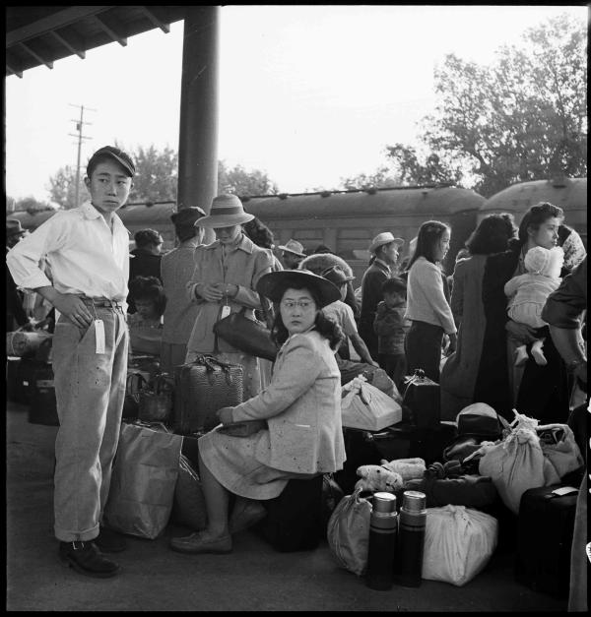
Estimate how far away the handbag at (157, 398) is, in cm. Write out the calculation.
Edge pixels: (155, 374), (155, 423)
Physical size ≈ 30.9 cm
Apparent size = 423 − 374 = 49 px
Focal length ≈ 740 px
Depth = focal length × physical size / apparent size = 740 × 30.9 / 49 = 466.7 cm
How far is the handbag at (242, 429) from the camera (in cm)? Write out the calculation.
Edge pixels: (218, 431), (267, 425)
Physical size ≈ 26.5 cm
Apparent size = √((267 − 218)² + (431 − 425)²) = 49 px
Depth = focal length × physical size / apparent size = 740 × 26.5 / 49 = 400.2 cm
